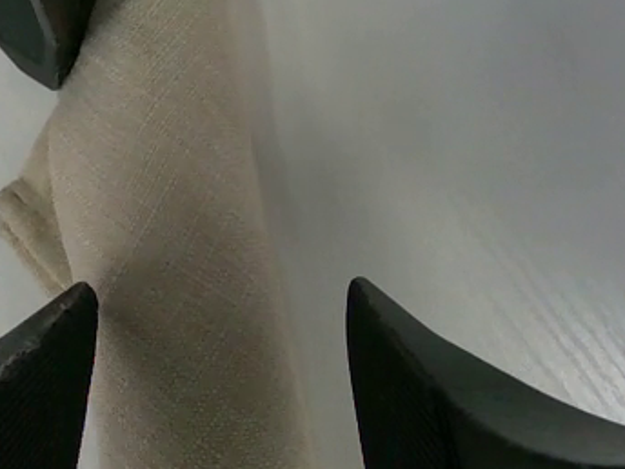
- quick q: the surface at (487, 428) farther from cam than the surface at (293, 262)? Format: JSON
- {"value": false}
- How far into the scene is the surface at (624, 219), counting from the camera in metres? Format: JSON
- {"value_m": 0.17}
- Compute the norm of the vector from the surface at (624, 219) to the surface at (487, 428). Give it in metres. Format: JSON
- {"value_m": 0.11}
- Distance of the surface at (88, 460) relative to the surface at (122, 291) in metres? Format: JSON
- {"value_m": 0.05}
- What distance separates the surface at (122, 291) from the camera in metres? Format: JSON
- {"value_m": 0.16}
